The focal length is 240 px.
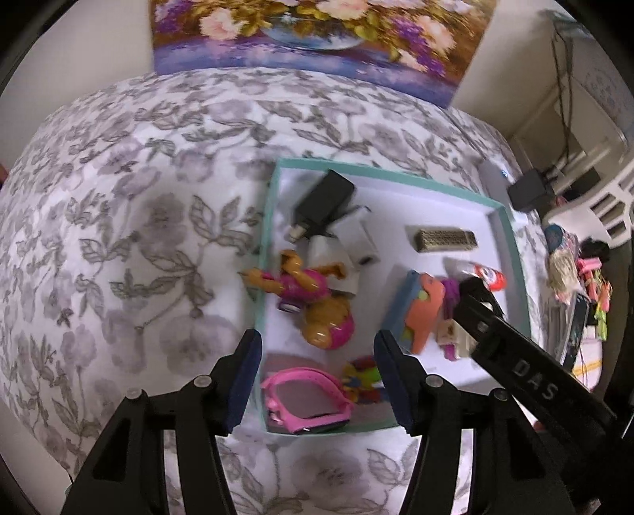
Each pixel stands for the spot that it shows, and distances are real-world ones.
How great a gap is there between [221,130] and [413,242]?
0.262 metres

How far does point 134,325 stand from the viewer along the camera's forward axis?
0.172 metres

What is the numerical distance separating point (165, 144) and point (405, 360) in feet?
1.097

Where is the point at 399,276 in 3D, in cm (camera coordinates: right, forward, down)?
(7.9, 22.1, 0.4)

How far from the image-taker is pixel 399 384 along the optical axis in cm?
7.9

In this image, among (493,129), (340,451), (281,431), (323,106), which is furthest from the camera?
(493,129)

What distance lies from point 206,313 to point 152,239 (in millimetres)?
97

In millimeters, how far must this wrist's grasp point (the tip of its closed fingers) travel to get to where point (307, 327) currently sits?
30

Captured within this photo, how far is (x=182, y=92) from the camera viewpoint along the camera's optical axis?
0.889 ft

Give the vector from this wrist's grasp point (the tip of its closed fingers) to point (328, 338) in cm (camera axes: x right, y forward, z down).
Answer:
(0.9, 2.8, 0.9)

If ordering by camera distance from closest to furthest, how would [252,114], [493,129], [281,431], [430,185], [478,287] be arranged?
[281,431] → [478,287] → [430,185] → [252,114] → [493,129]

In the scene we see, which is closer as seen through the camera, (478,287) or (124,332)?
(124,332)

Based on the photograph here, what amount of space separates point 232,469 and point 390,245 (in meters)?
0.256

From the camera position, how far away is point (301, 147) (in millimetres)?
252

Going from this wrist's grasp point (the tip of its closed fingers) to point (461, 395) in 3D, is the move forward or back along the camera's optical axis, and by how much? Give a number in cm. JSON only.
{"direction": "back", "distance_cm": 6.6}

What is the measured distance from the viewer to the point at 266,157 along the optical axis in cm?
24.3

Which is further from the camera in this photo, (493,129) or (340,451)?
(493,129)

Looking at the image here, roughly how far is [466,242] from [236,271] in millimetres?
238

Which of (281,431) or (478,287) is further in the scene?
(478,287)

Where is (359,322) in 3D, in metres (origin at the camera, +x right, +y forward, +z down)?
(0.037, 0.202, 0.043)

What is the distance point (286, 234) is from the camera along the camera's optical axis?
0.217 m

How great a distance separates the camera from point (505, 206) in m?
0.244

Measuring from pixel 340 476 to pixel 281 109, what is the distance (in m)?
0.411

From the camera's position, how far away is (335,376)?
18.6cm

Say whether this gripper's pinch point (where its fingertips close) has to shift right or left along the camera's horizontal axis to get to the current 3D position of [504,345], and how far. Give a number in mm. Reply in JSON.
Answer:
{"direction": "right", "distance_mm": 87}

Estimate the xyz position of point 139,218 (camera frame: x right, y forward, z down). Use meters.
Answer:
(-0.186, 0.202, -0.056)

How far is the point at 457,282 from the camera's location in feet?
0.713
